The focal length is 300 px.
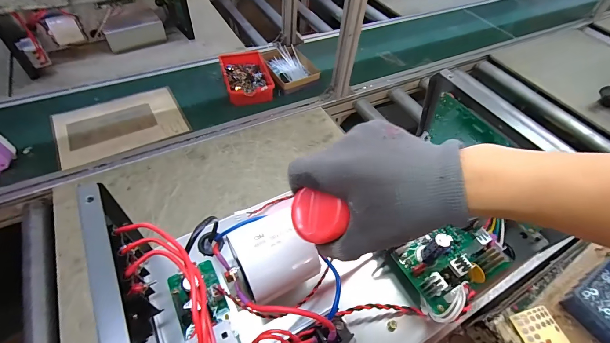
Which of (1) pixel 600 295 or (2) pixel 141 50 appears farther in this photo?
(2) pixel 141 50

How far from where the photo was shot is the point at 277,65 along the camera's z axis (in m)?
0.99

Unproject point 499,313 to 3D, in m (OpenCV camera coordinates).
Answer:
(0.361, 0.264, 0.556)

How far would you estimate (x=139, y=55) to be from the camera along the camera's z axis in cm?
104.2

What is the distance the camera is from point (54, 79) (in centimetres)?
92.6

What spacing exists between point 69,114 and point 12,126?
0.395ft

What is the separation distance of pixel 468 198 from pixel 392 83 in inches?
36.36

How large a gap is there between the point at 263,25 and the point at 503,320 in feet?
5.68

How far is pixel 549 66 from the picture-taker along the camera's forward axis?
120.1 centimetres

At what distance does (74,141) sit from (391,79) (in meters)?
0.95

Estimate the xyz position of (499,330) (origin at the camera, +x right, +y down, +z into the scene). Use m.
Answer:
(0.347, 0.284, 0.535)

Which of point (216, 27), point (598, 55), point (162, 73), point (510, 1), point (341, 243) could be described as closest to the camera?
point (341, 243)

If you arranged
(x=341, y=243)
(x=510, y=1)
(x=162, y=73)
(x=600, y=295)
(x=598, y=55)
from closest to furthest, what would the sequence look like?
(x=341, y=243) < (x=600, y=295) < (x=162, y=73) < (x=598, y=55) < (x=510, y=1)

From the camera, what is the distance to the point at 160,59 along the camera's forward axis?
1.05m

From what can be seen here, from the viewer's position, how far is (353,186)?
191 mm

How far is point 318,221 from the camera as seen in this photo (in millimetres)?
213

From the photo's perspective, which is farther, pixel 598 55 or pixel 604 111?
pixel 598 55

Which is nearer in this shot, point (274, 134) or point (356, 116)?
point (274, 134)

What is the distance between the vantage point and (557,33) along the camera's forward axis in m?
1.34

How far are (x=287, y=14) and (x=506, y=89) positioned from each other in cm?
84.1

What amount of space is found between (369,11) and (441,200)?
1.44 metres

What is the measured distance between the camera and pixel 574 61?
47.65 inches

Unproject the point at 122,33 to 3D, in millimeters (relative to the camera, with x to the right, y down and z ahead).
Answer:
(-612, -463, 1005)
